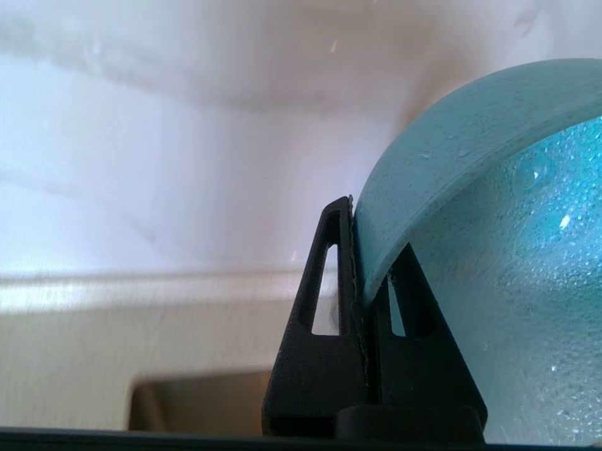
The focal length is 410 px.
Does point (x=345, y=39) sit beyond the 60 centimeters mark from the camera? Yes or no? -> no
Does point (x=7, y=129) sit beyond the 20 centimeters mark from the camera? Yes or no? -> yes
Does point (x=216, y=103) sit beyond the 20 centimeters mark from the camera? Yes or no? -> yes
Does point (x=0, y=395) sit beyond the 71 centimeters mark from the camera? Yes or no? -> no
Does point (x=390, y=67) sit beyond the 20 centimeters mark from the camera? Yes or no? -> yes
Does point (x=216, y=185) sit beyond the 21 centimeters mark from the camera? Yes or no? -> yes
